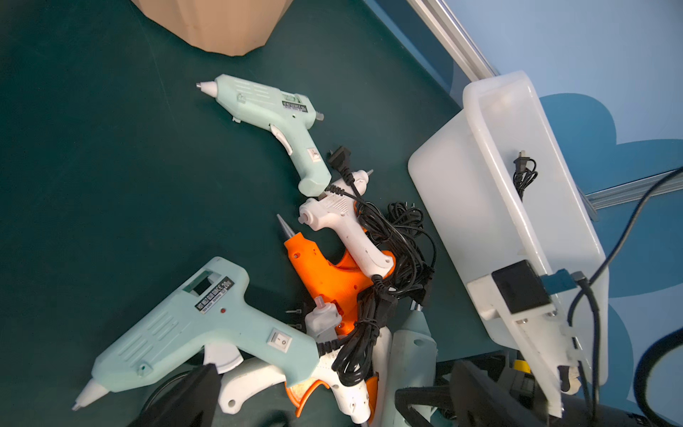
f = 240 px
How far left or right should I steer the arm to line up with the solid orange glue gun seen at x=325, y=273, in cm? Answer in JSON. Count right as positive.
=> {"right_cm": -1.1}
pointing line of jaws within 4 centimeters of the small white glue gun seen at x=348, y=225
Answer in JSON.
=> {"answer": true}
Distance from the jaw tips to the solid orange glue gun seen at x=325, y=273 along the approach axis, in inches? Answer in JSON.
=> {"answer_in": 4.7}
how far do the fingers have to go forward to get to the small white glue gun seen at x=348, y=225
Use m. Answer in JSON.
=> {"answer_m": 0.149}
